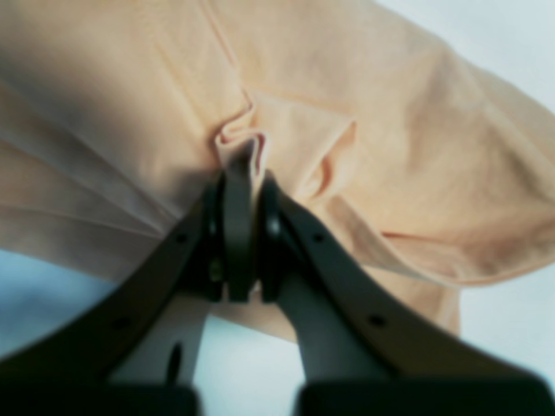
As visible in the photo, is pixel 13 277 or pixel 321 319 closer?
pixel 321 319

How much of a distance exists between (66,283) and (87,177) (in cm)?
4.8

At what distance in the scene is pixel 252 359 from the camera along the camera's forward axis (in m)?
0.16

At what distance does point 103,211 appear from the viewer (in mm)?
121

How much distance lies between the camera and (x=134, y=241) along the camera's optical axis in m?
0.12

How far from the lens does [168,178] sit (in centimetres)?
11.4

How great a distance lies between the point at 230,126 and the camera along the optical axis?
11.3 cm

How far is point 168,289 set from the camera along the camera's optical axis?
0.211 ft

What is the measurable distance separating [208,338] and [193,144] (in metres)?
0.10

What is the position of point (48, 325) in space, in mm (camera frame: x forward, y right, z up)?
(136, -105, -54)

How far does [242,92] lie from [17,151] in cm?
9.0

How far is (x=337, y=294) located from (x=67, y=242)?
0.11 meters

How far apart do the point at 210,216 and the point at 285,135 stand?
4.5 centimetres

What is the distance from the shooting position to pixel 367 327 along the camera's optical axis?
0.191 ft

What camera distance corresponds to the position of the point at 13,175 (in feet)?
0.38

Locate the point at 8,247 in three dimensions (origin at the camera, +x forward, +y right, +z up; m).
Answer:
(0.119, -0.109, -0.016)

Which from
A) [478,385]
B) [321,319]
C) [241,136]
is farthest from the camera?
[241,136]

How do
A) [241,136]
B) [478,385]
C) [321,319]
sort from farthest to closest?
[241,136]
[321,319]
[478,385]

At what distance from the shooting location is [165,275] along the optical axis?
68mm

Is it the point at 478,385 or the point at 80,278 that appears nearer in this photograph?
the point at 478,385

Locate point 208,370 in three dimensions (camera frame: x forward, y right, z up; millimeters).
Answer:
(161, -36, -84)

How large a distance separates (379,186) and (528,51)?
8.5cm

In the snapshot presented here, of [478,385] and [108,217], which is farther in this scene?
[108,217]
